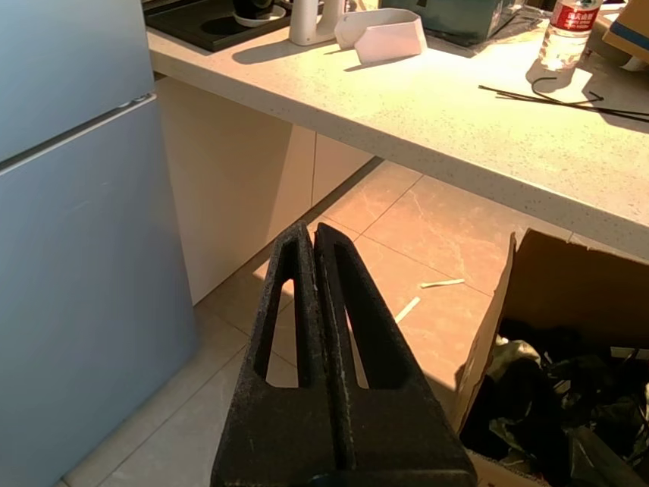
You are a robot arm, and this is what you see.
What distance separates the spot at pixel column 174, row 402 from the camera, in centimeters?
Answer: 122.0
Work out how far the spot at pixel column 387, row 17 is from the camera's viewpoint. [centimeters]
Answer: 85.7
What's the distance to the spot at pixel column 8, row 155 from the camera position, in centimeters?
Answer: 64.5
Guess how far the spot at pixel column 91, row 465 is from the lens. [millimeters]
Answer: 1088
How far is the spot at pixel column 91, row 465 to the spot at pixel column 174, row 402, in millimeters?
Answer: 237
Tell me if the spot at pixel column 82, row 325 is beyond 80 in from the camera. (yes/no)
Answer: no
